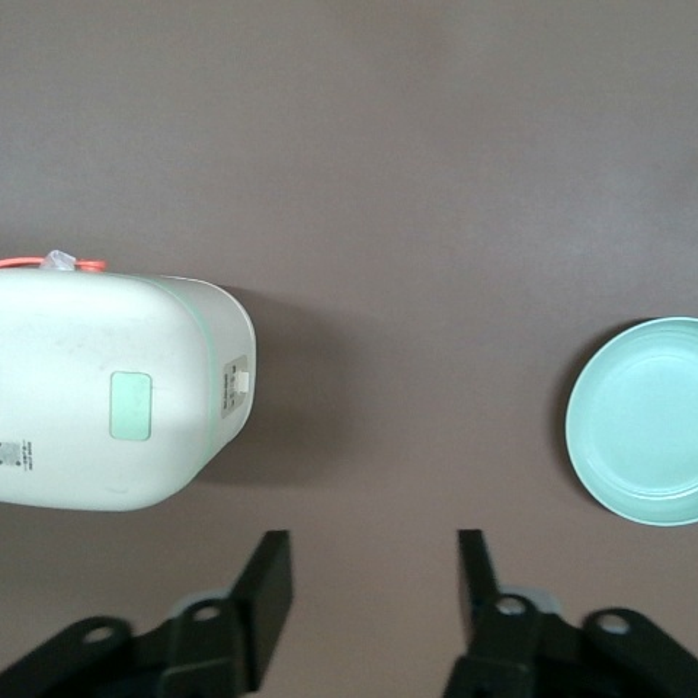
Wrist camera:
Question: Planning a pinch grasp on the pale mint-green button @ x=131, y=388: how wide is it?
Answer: 1.0 inches.

